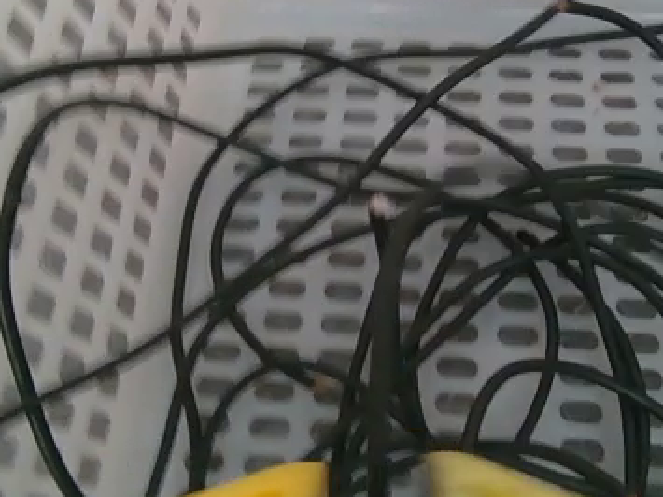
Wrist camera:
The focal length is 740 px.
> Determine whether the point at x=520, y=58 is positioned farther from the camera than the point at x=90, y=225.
Yes
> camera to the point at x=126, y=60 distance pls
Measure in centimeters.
18.9
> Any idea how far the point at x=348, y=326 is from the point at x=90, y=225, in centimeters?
6.9
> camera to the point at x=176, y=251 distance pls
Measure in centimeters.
20.5
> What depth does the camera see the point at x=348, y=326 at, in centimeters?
19.4
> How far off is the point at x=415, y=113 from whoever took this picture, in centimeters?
20.0
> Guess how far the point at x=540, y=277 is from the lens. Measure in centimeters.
19.0
